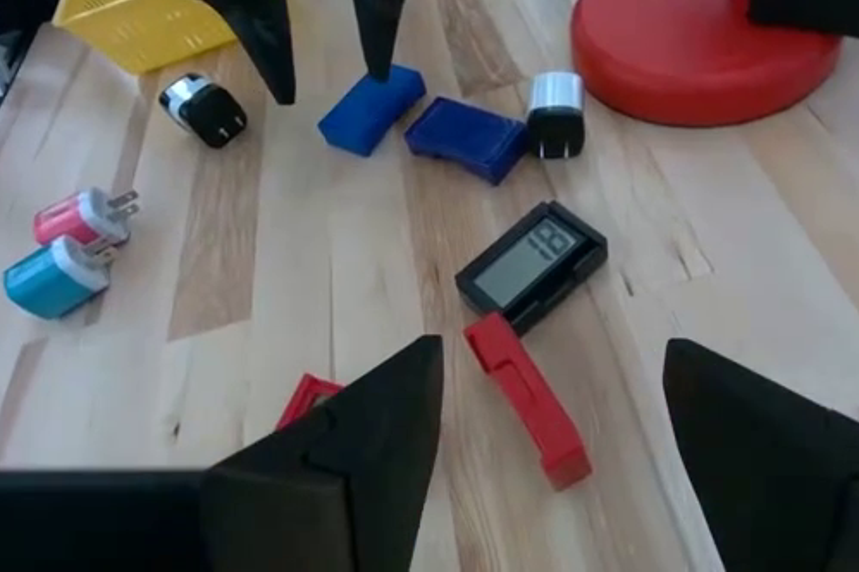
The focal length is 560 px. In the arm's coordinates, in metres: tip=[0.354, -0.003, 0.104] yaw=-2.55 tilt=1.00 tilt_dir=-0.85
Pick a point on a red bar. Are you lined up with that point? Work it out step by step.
Red bar: at (529, 397)
Spot straight below the gripper: (597, 503)
Offset right in the picture ≈ -0.018 m
Offset up in the picture ≈ 0.028 m
Picture right, in the arm's axes = (cos(yaw), sin(yaw)) = (cos(-2.55), sin(-2.55)) = (-0.830, -0.558)
Picture up, in the arm's axes = (-sin(yaw), cos(yaw)) = (0.558, -0.830)
Move = offset right × picture right + offset up × picture up = -0.018 × (-0.830, -0.558) + 0.028 × (0.558, -0.830) = (0.031, -0.013) m
Goal = tip + move = (0.354, -0.003) + (0.031, -0.013) = (0.385, -0.016) m
Distance to move = √(0.031² + (-0.013)²) = 0.034 m
Lined up (within 0.02 m)? 0.034 ≥ 0.02, so no
